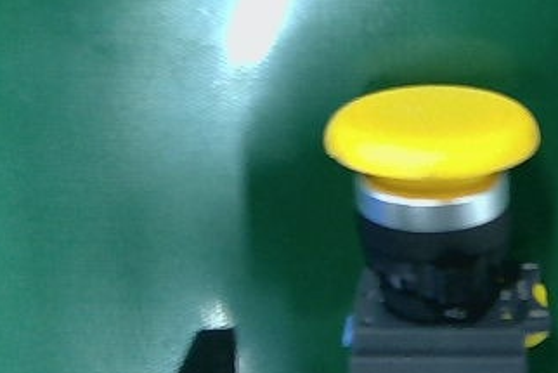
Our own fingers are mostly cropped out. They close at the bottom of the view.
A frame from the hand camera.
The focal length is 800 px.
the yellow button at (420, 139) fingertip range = 47 mm
